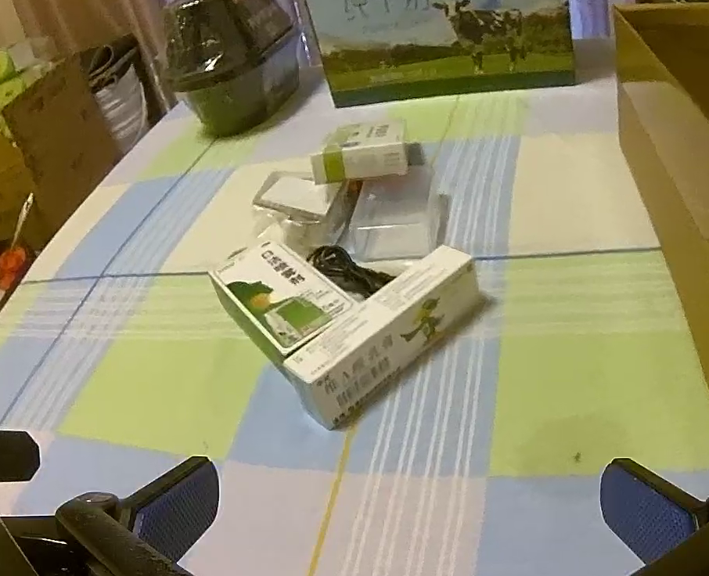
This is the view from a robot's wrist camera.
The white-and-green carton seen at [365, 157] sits 42.7 centimetres from the camera.
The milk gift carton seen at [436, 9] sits 55.1 centimetres from the camera.
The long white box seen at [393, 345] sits 32.1 centimetres from the camera.
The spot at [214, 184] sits 59.0 centimetres from the camera.
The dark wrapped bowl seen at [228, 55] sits 60.0 centimetres from the camera.
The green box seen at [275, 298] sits 36.6 centimetres from the camera.
